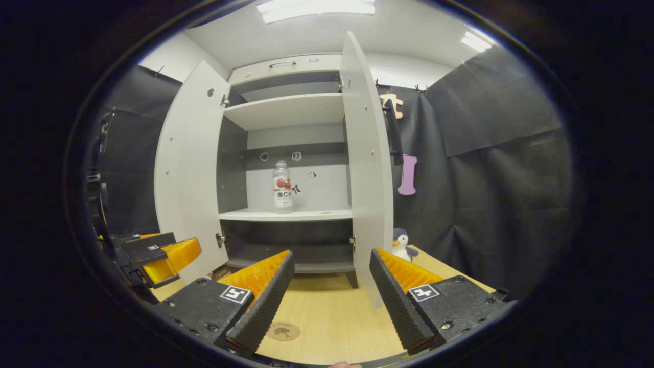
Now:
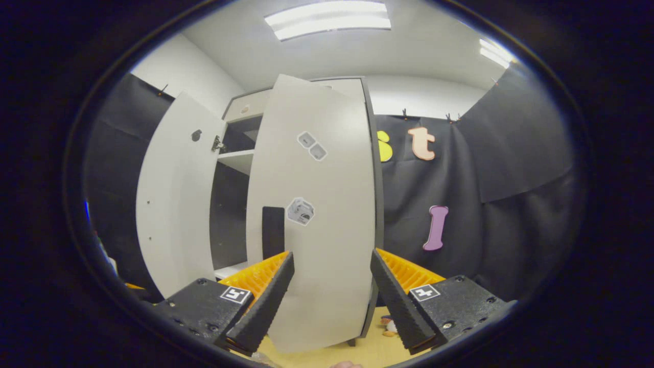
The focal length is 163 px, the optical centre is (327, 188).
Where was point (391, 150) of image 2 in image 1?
hidden
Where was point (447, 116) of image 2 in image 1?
[416, 87]
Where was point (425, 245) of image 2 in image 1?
[399, 189]
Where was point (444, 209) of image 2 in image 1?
[413, 159]
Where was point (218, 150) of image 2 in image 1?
[225, 105]
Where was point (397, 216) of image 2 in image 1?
hidden
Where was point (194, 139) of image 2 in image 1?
[209, 95]
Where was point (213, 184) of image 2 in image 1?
[220, 132]
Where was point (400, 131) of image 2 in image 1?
hidden
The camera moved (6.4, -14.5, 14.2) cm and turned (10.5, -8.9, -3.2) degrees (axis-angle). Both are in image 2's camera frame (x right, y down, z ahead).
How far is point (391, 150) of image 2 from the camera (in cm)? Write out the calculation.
Match in image 1: hidden, so can't triangulate
Depth ~ 92.3 cm
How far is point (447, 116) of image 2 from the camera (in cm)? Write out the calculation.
Match in image 1: (416, 87)
Lens distortion: too large to triangulate
Depth ~ 87.4 cm
